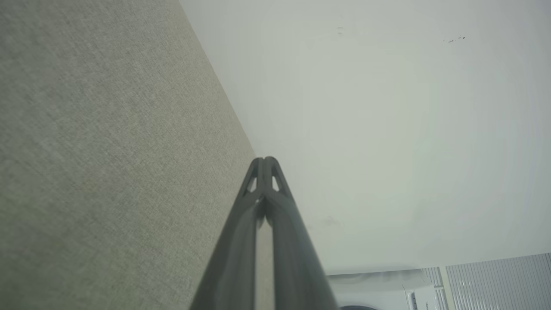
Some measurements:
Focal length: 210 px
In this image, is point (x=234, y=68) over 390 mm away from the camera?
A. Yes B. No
A.
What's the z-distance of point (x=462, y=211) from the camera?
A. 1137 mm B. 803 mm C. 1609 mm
B.
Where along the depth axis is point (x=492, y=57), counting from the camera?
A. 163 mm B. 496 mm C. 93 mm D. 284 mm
B.
